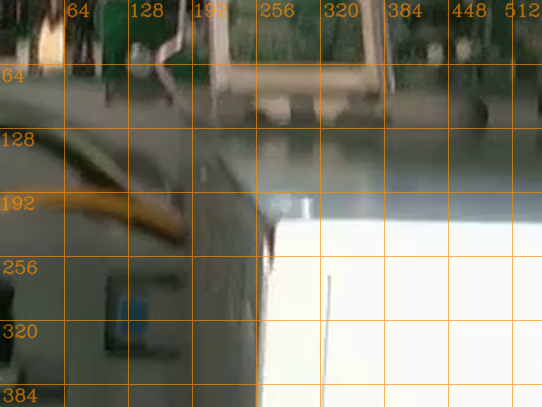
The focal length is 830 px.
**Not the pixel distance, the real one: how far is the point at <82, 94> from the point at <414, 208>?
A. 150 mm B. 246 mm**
A

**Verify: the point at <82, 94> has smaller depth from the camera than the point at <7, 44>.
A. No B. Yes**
A

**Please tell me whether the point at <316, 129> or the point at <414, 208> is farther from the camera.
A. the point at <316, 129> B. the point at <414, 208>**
A

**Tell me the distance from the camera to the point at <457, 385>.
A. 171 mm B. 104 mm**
B

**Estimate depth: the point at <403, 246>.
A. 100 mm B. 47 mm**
A

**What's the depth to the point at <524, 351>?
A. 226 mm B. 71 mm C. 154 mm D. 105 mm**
D

